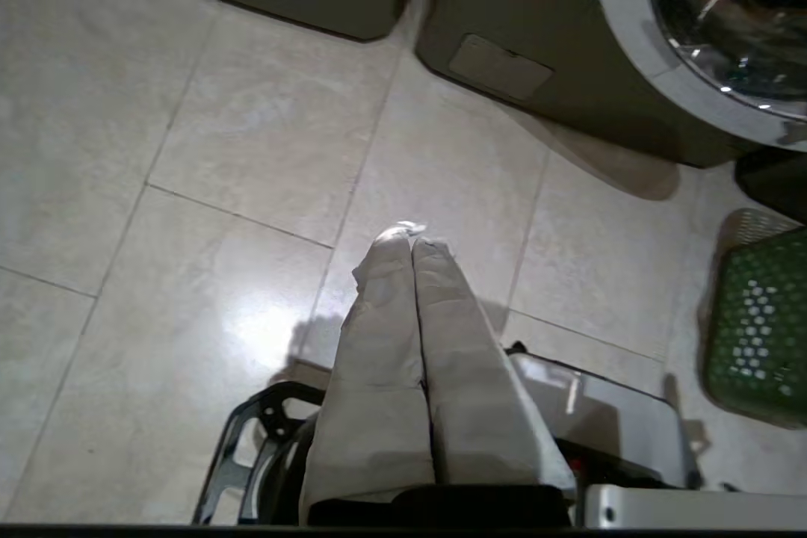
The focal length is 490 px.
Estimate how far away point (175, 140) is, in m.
0.85
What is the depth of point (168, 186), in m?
0.84
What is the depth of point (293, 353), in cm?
82.6
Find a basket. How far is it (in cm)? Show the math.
Pixel: (777, 328)
Opposite edges: (771, 236), (771, 422)
Span in pixels = 422 - 236 = 186 px
Actual span ≈ 32.0 cm
Distance from the camera = focal length × actual span / span in pixels = 490 × 32.0 / 186 = 84.3 cm
